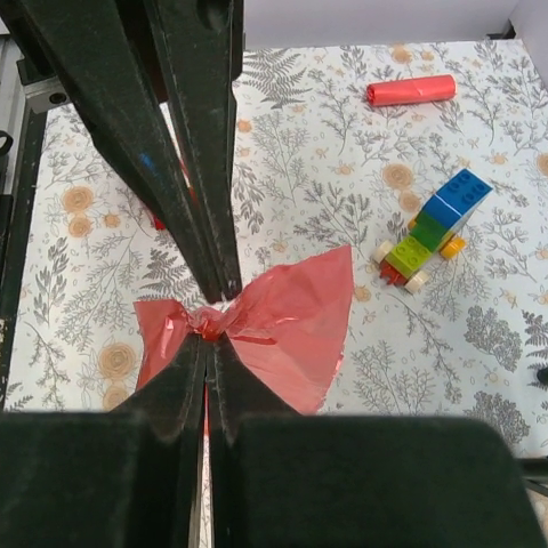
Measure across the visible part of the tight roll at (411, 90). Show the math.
Actual size ≈ 12.0 cm
Edges: (368, 96), (454, 86)
Apparent size = √((454 - 368)² + (96 - 86)²) = 87 px
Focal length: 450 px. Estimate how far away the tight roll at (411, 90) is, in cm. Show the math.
Depth = focal length · actual size / apparent size = 450 · 12.0 / 87 = 62.1 cm
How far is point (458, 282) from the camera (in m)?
0.504
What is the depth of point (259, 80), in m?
0.640
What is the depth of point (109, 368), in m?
0.469
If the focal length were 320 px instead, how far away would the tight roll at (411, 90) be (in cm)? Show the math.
Depth = focal length · actual size / apparent size = 320 · 12.0 / 87 = 44.1 cm
